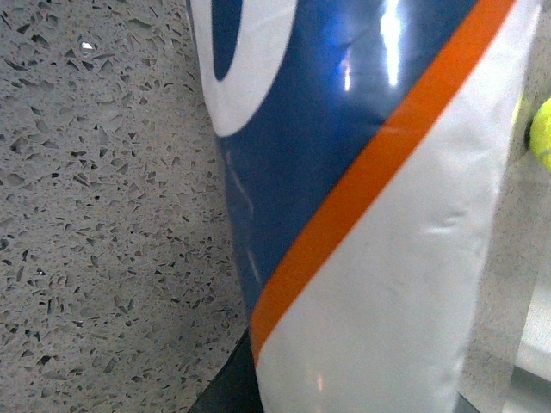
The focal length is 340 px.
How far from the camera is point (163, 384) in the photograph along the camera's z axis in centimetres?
10.9

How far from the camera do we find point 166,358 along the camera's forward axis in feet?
0.36

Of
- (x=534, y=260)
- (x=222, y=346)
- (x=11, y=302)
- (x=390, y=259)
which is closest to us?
(x=390, y=259)

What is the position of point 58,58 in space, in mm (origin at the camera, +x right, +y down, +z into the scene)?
(-51, -36, 80)

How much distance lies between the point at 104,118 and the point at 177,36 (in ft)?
0.10

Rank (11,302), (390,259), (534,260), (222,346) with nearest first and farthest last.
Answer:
(390,259) < (11,302) < (222,346) < (534,260)

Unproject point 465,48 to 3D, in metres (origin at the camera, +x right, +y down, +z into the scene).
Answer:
(0.028, -0.024, 0.050)

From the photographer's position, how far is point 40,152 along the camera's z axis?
8.0 centimetres

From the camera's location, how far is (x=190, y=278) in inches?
4.31

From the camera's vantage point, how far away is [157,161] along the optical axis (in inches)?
3.83

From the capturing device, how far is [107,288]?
0.309 feet

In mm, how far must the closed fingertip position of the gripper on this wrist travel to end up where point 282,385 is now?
42

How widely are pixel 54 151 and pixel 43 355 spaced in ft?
0.17

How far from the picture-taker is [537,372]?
353 millimetres

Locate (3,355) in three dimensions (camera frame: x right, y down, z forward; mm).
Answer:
(-66, 35, 82)

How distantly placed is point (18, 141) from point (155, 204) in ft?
0.12

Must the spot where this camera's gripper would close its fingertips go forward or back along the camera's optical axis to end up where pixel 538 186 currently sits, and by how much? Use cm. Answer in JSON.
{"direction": "forward", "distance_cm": 21.2}

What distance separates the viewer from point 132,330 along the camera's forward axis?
0.10 meters

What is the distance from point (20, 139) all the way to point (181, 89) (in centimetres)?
4.2

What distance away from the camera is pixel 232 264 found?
0.389ft

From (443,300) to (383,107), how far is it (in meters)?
0.03

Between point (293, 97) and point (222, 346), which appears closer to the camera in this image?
point (293, 97)

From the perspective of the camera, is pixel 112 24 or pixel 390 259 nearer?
pixel 390 259

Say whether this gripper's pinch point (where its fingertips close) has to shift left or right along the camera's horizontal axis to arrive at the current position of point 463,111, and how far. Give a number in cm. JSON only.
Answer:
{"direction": "right", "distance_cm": 2.0}

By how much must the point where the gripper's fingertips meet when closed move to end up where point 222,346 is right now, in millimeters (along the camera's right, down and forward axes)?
(-27, 26, 21)

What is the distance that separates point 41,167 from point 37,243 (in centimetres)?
1.8
